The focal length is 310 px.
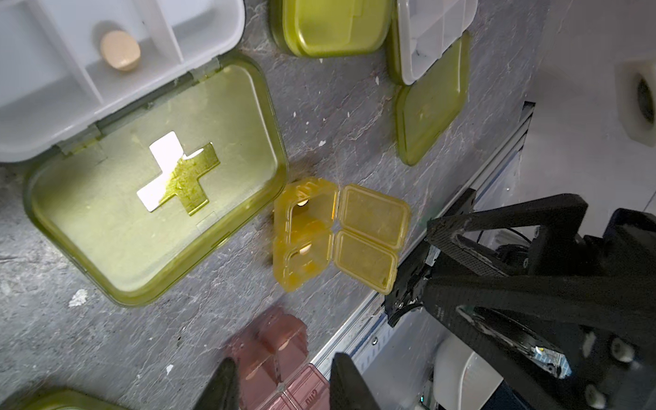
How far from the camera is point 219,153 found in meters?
0.138

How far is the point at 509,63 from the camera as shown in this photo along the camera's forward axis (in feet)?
1.323

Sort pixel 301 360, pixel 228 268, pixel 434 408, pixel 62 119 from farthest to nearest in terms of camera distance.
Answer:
pixel 434 408 > pixel 301 360 > pixel 228 268 > pixel 62 119

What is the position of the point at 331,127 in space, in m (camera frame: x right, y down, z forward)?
(0.001, -0.045, 0.197)

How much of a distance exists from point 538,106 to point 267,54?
1.850 ft

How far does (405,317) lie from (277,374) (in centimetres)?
28.5

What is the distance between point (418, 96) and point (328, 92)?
0.327ft

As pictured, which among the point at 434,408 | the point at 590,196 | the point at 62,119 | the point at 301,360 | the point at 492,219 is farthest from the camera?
the point at 434,408

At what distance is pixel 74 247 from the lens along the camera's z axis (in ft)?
0.333

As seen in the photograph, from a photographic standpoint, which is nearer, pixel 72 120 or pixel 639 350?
pixel 72 120

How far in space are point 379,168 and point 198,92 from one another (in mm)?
166

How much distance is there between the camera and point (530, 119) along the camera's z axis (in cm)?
57.8

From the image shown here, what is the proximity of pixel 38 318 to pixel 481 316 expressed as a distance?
0.173 metres

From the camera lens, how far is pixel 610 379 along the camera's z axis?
11.9 cm

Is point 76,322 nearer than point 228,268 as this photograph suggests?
Yes

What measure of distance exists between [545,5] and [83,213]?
530mm

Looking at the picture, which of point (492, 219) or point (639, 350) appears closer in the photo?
point (639, 350)

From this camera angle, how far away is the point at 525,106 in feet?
1.786

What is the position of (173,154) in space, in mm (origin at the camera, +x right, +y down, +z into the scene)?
(-64, -19, 122)

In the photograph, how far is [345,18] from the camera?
0.147m

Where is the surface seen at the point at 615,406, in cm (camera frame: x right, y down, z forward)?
(9.2, 6.2, 11.9)

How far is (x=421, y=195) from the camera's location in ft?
1.137

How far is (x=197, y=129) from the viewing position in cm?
12.6
